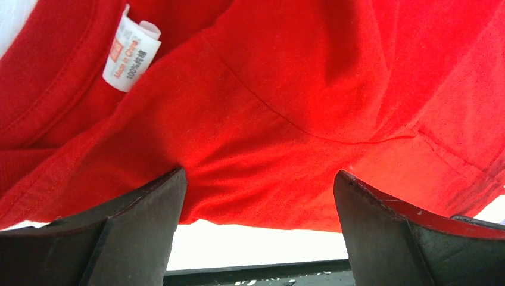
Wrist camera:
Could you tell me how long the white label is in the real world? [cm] 3.2
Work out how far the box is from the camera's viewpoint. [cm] not in frame
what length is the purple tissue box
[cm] purple tissue box not visible
